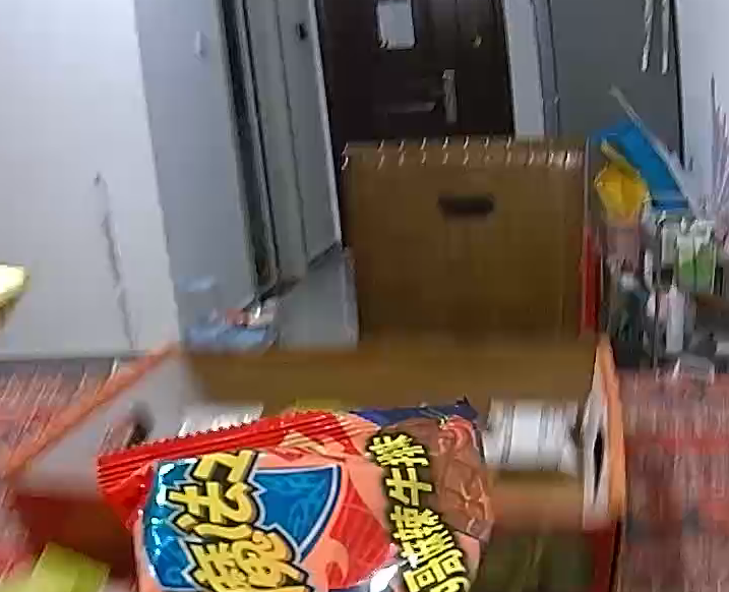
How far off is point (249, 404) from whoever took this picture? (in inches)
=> Roughly 22.0 inches
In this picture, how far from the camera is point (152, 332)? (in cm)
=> Roughly 292.2 centimetres
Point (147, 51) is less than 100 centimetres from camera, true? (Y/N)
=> N
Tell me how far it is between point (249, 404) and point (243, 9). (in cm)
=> Roughly 358.2 centimetres
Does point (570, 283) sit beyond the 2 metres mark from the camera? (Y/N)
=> N
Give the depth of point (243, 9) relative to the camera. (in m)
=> Roughly 3.725 metres
